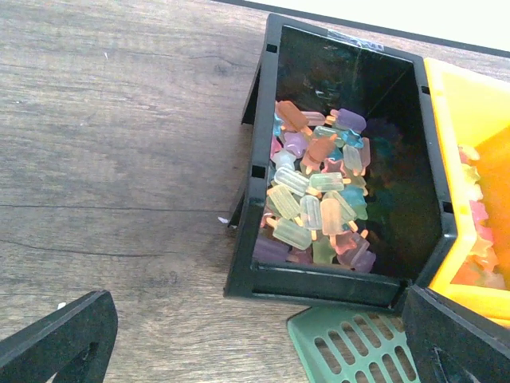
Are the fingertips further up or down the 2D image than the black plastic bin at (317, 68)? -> down
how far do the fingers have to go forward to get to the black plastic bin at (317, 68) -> around 17.8 cm
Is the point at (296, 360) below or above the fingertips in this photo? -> below
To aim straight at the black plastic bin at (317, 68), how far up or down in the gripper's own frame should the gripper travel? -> up by 5.9 cm
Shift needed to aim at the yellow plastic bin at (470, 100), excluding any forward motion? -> right by 17.0 cm, up by 3.6 cm
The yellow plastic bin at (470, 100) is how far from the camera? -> around 24.8 cm
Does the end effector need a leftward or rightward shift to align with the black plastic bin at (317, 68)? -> right
